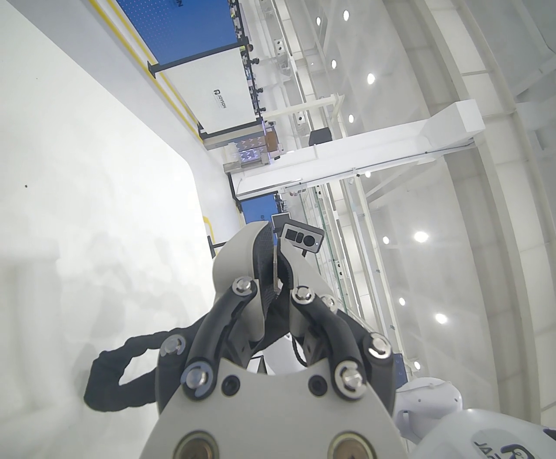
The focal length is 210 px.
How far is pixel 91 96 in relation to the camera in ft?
1.046

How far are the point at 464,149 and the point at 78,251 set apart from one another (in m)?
4.963

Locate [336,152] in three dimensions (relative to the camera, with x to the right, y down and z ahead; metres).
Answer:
(1.279, -1.779, 4.243)

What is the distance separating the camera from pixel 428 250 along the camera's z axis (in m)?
4.364

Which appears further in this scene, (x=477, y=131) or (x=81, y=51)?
(x=477, y=131)

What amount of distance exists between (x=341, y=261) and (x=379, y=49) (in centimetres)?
513.8

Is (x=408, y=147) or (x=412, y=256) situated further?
(x=412, y=256)

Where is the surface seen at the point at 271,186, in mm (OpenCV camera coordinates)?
(-75, -1139, 4490)

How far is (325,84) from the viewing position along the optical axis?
5528 millimetres

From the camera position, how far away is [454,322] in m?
4.025

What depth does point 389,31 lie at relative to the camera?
3.845m

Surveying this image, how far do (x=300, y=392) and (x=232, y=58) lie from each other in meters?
3.146

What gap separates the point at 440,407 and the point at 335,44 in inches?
282.57

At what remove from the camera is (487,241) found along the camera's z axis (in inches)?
135.81

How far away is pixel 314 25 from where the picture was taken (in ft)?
17.366

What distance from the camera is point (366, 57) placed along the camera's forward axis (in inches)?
174.43

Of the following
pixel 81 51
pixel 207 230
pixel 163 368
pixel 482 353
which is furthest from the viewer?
pixel 482 353

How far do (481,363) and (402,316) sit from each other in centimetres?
177.7

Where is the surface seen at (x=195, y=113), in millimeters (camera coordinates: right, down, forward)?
(-1168, -1845, 2970)

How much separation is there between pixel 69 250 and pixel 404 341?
6.553 m

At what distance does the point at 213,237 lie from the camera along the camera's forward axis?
295.5 cm

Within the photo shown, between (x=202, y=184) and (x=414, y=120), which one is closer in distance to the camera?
(x=202, y=184)

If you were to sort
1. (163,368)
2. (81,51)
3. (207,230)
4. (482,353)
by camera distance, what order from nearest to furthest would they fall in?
(163,368), (81,51), (207,230), (482,353)
